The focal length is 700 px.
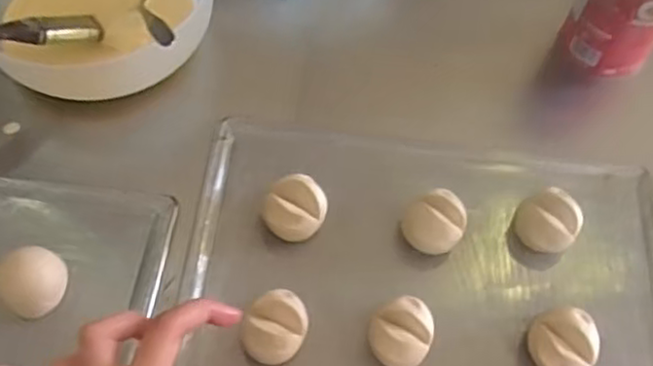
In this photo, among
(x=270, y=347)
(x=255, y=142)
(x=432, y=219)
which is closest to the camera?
(x=270, y=347)

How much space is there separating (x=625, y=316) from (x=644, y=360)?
0.099 feet

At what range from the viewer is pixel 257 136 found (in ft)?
1.705

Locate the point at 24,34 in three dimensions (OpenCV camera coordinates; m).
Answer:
(-0.209, -0.103, 0.482)

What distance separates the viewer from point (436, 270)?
485mm

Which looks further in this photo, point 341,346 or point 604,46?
point 604,46

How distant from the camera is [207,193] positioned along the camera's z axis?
493 mm

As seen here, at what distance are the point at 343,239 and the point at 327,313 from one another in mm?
56

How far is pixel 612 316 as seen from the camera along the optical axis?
0.466 m

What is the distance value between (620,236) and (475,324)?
0.129 m

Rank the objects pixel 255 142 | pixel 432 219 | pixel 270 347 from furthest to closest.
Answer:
pixel 255 142, pixel 432 219, pixel 270 347

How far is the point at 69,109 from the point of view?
0.524 metres

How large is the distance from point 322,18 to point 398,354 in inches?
11.85

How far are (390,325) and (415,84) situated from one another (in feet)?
0.813

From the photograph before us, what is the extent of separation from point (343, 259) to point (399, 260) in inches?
1.57

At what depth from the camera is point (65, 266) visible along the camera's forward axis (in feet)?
1.452

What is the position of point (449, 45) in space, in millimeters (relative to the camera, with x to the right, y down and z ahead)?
(113, -127, 640)

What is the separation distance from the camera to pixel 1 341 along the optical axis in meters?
0.433

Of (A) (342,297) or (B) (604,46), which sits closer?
(A) (342,297)

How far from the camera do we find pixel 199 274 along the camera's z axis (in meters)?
0.460

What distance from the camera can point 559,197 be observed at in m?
0.474

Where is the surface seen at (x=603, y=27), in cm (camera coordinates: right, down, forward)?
(21.4, -12.0, 53.6)

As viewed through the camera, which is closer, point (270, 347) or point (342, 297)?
point (270, 347)
